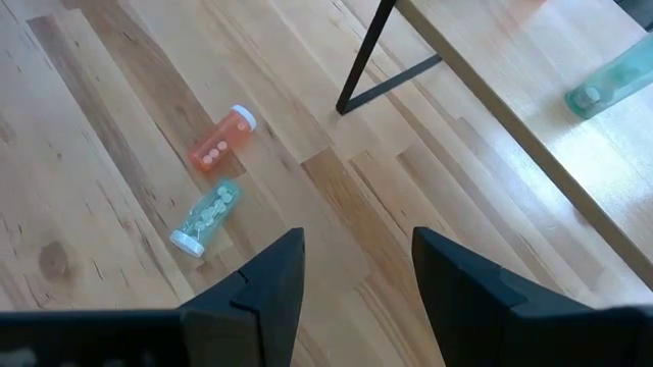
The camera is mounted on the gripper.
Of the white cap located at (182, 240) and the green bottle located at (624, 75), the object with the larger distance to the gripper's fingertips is the green bottle.
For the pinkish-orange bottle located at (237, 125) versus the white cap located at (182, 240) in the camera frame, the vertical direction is up.
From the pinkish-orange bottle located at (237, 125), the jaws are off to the right as seen in the photo.
